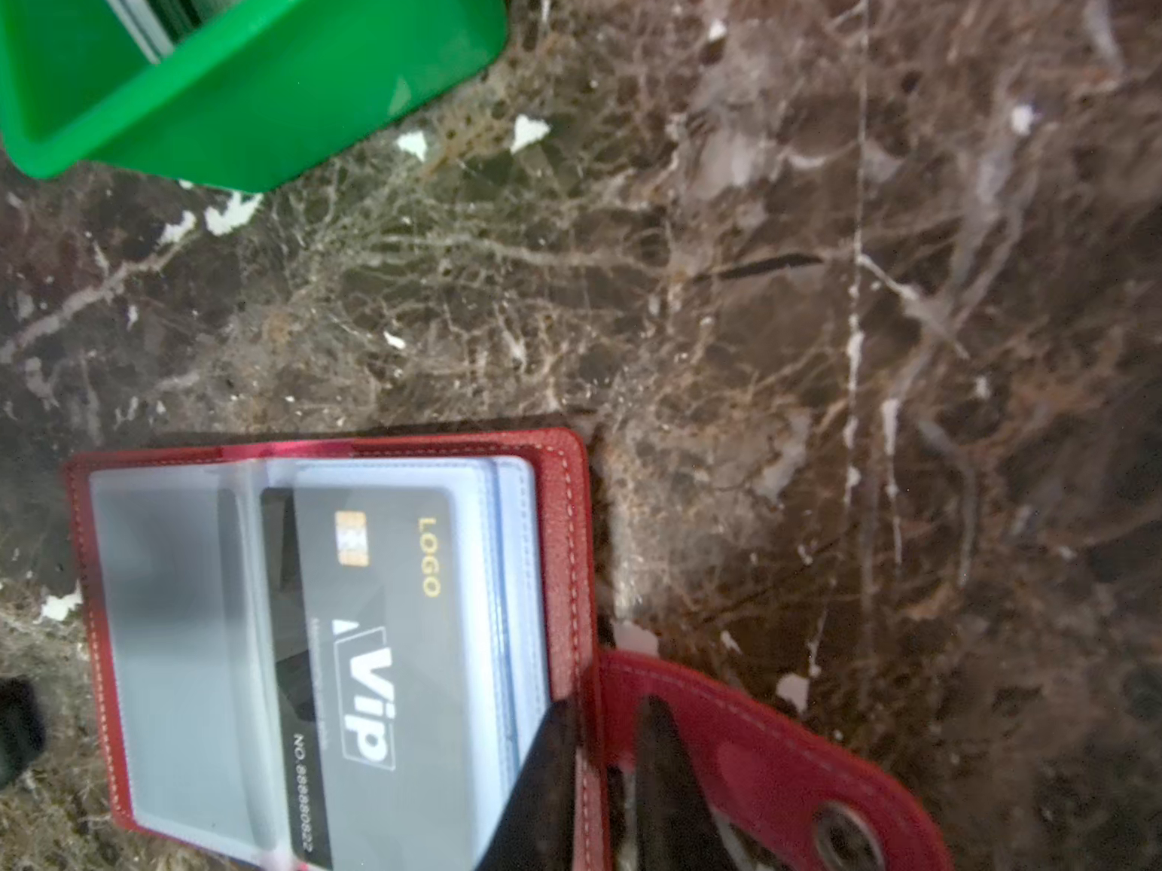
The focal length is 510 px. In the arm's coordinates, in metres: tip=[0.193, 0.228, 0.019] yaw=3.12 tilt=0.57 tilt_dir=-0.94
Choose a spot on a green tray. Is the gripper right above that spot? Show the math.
Green tray: pixel (343, 44)
Going straight down, the gripper lands at: (603, 717)
Gap right in the image ≈ -0.037 m
Gap up in the image ≈ 0.112 m
Image right, in the arm's axes = (cos(yaw), sin(yaw)) = (cos(3.12), sin(3.12)) = (-1.000, 0.022)
Image up, in the arm's axes = (-sin(yaw), cos(yaw)) = (-0.022, -1.000)
Move = gap right × image right + gap up × image up = -0.037 × (-1.000, 0.022) + 0.112 × (-0.022, -1.000) = (0.035, -0.113) m
Target = tip + move = (0.193, 0.228) + (0.035, -0.113) = (0.228, 0.115) m
Distance to move = √(0.035² + (-0.113)²) = 0.118 m
Lined up (within 0.02 m)? 0.118 ≥ 0.02, so no
